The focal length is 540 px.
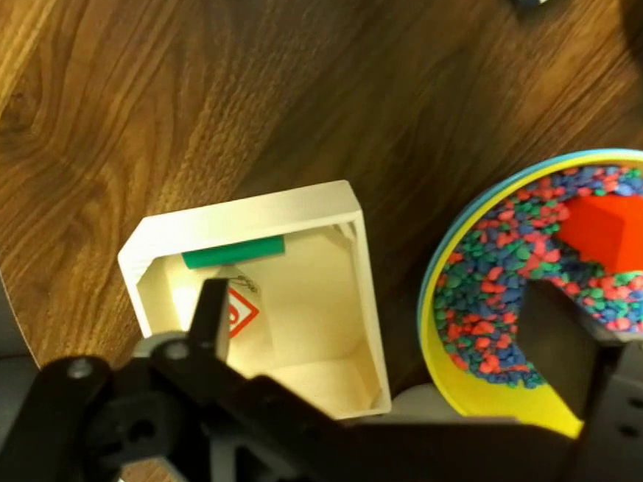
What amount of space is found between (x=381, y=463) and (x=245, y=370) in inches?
12.65

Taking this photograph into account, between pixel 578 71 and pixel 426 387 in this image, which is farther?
pixel 426 387

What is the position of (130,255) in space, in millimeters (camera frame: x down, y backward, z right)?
(8, -300, -109)

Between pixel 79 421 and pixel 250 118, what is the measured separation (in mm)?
254

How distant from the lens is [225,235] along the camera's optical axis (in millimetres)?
299

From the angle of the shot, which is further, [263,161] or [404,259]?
[404,259]

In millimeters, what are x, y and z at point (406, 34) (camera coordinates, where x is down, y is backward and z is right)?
(-117, -313, 48)

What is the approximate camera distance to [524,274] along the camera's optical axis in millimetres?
318

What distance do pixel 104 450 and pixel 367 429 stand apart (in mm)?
55

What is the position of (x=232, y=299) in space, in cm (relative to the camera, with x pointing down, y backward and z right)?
(3.7, -33.1, -5.6)

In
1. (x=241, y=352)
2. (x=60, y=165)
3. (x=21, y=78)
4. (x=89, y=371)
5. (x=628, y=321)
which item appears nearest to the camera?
(x=89, y=371)

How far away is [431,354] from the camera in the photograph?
0.31 m

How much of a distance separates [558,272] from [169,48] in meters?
0.26

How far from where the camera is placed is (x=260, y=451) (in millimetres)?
85

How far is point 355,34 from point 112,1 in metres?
0.14

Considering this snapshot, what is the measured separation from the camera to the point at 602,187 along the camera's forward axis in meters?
0.29

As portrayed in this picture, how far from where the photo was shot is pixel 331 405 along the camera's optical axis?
13.70 inches

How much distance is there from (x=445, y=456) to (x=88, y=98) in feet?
0.96

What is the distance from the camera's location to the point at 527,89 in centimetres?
33.1

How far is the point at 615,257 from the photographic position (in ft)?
0.91

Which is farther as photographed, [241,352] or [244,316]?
[241,352]

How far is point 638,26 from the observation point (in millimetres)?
324

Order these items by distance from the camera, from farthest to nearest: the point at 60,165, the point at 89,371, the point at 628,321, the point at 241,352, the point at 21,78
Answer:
the point at 241,352
the point at 628,321
the point at 60,165
the point at 21,78
the point at 89,371
